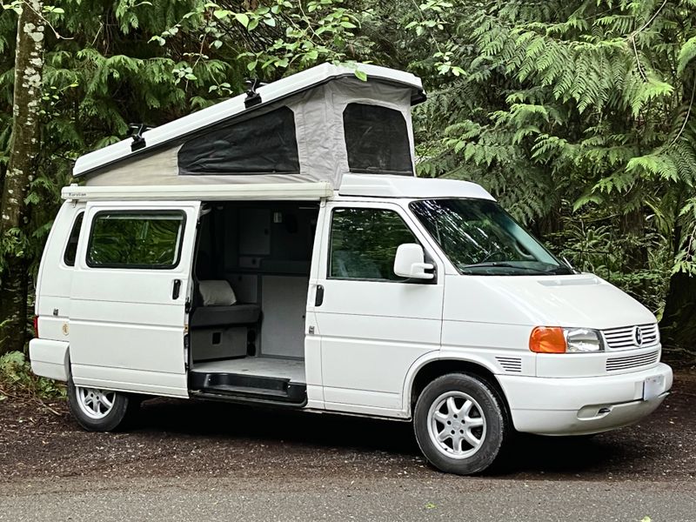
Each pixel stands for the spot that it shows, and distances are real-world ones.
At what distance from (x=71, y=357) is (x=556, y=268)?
4.52 m

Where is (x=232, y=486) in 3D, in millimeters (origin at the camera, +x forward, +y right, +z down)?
(7203, -819, 1604)

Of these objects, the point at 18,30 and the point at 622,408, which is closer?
the point at 622,408

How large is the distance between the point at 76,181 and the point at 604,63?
6279mm

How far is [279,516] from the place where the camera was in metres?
6.36

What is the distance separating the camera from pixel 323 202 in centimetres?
834

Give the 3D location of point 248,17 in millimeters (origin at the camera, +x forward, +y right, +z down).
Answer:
(9422, -926, -2259)

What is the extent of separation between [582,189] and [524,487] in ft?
15.3

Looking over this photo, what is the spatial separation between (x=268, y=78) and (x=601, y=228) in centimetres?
613

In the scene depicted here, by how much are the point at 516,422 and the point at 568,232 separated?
327 inches

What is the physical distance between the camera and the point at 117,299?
914cm

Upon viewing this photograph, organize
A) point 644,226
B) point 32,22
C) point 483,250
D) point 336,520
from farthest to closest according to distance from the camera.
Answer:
point 644,226
point 32,22
point 483,250
point 336,520

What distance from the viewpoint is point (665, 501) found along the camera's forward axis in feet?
21.9

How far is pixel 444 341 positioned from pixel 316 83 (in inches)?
94.6

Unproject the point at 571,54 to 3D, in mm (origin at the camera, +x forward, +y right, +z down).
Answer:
(9961, 2192, -2030)

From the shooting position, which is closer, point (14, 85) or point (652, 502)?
point (652, 502)

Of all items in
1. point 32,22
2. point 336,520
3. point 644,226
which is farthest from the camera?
point 644,226

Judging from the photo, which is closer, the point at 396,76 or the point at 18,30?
the point at 396,76

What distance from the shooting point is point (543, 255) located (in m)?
8.41

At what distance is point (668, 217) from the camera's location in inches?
431

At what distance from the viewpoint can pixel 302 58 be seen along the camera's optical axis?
398 inches

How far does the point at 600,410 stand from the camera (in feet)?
23.8

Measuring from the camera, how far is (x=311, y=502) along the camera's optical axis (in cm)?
667
